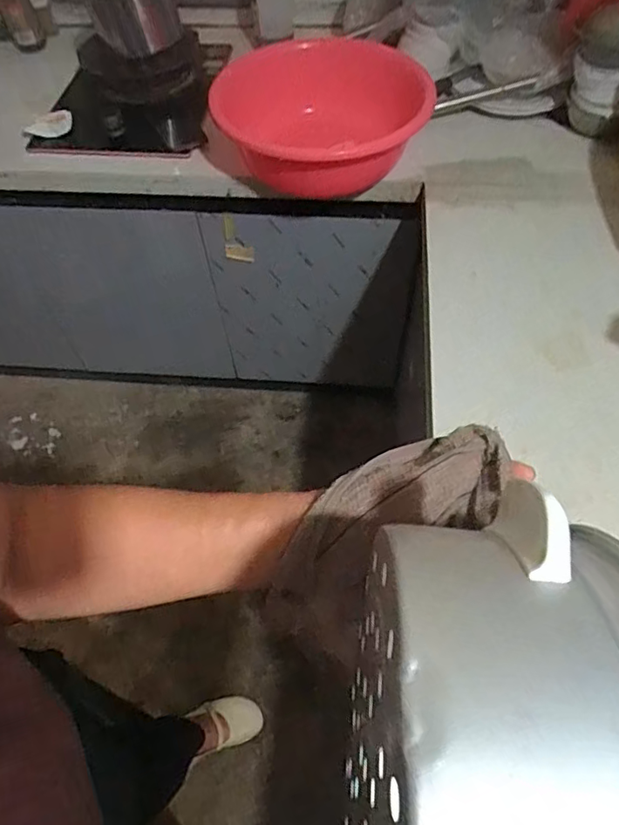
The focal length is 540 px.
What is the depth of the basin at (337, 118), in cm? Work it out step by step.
Edges: (208, 105), (435, 105)
Physical size ≈ 40.2 cm
Size in pixels = 435 - 208 = 227 px
Depth = focal length × physical size / size in pixels = 540 × 40.2 / 227 = 95.6 cm
